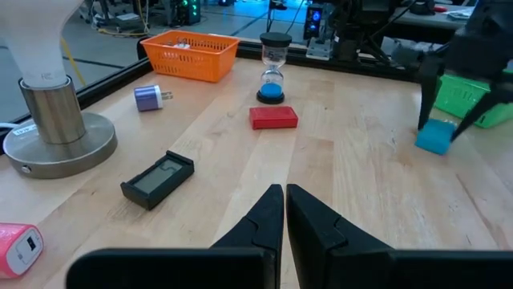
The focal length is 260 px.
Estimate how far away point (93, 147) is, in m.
0.269
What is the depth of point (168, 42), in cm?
51.5
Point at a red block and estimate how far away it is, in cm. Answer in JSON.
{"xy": [271, 116], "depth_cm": 34.9}
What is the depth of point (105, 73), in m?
2.443
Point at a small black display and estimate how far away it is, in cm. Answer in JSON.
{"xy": [148, 188], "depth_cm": 23.4}
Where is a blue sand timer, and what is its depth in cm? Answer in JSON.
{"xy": [276, 40], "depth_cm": 35.8}
